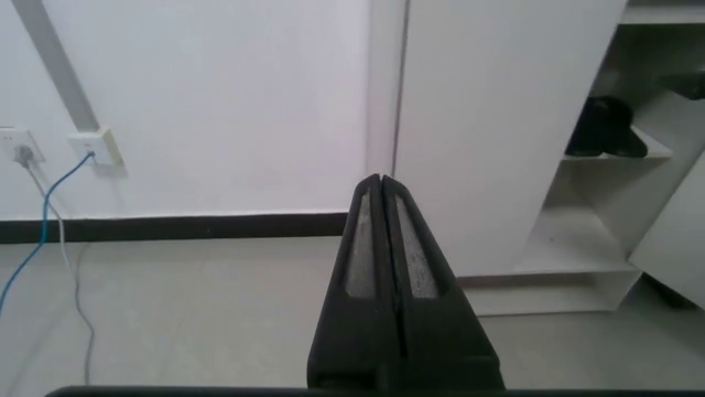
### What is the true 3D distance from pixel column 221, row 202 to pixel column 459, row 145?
484 millimetres.

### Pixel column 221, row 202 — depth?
709 millimetres.

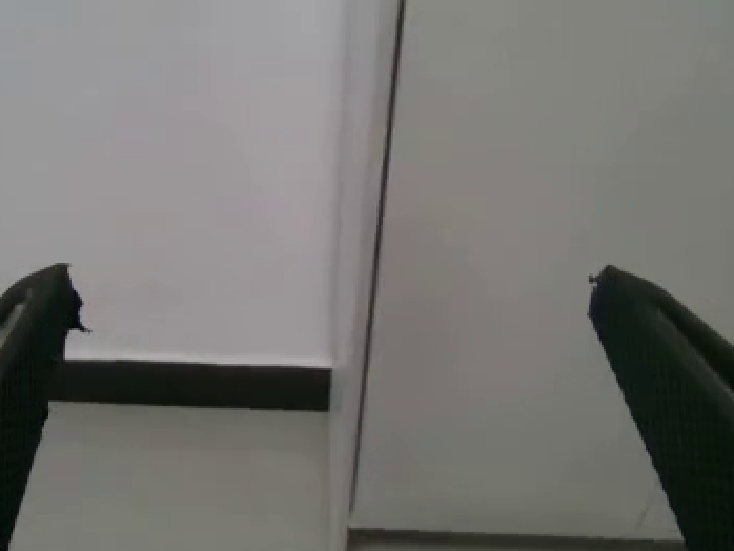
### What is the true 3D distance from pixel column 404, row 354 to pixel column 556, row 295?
89 millimetres.

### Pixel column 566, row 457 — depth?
476 millimetres.

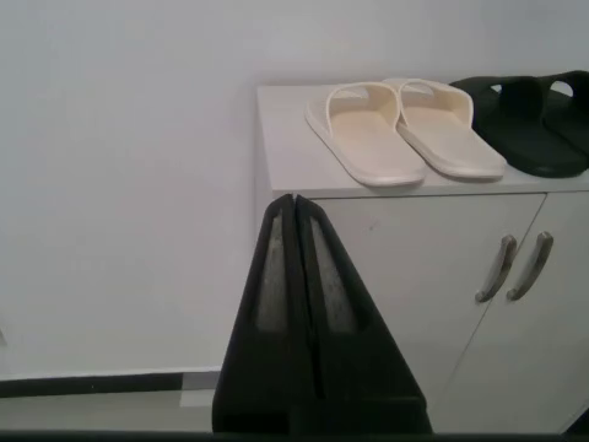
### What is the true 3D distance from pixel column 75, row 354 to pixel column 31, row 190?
359 millimetres.

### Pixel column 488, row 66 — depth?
539 millimetres.

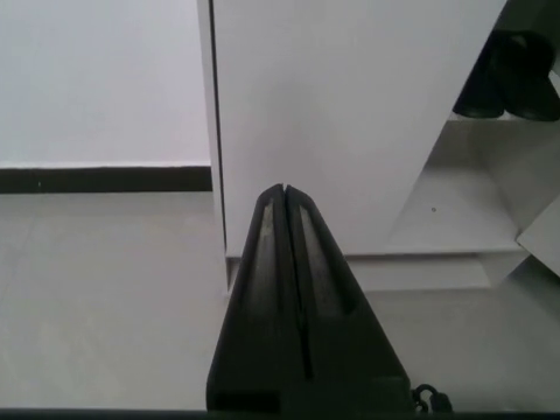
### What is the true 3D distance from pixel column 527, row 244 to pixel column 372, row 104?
351 millimetres.

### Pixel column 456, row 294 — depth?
638 millimetres.

